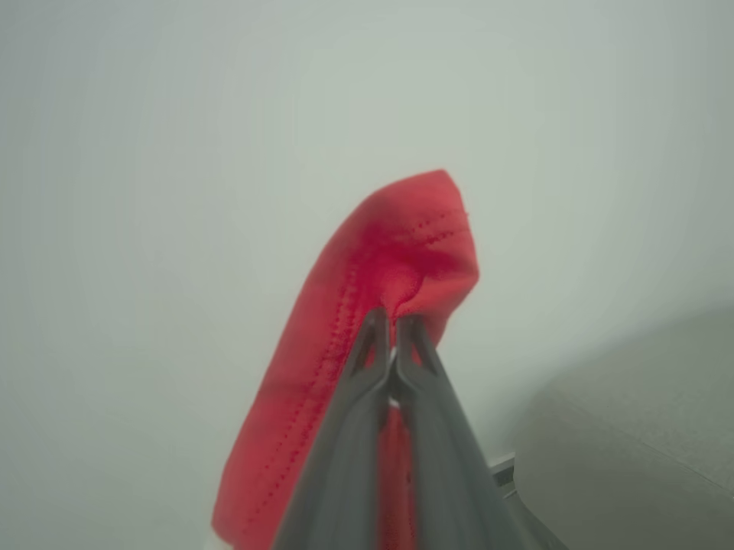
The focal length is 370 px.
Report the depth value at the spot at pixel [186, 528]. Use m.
0.567m
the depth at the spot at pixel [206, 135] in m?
0.457m
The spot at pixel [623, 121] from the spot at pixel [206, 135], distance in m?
0.719m
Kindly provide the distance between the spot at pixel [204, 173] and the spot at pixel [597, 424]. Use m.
0.628m
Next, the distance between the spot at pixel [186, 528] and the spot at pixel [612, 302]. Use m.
0.930m
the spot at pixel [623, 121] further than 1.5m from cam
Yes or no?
no
